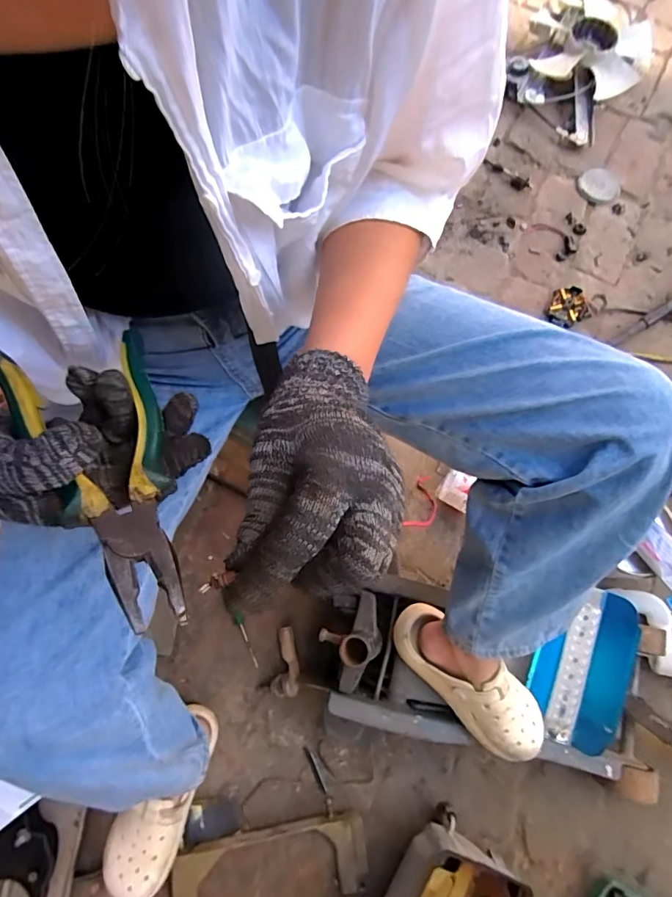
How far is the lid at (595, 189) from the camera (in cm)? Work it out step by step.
Edge pixels: (576, 187), (621, 187)
Actual size ≈ 10.7 cm
Size in the image = 621 − 576 = 45 px
Focal length ≈ 460 px
Distance from the camera = focal length × actual size ÷ size in the image = 460 × 10.7 ÷ 45 = 109.4 cm
